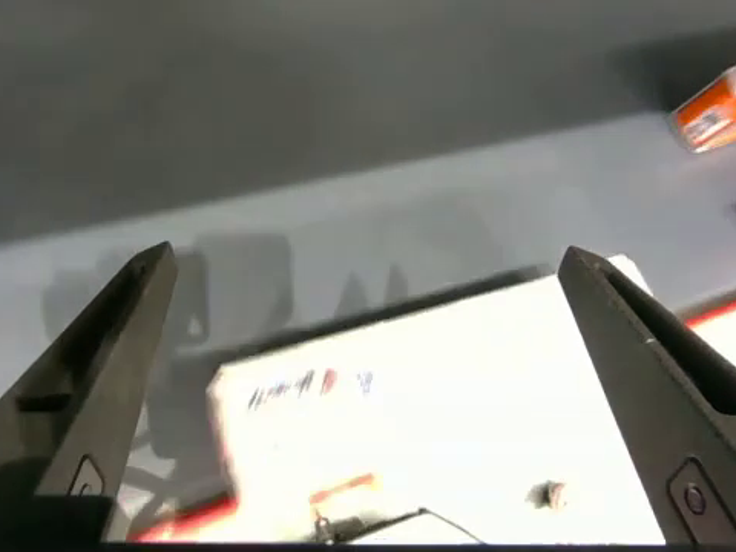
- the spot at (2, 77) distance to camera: 26 cm
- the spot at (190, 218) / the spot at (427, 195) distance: 13 cm
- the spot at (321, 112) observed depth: 30 cm
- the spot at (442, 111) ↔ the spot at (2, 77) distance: 25 cm
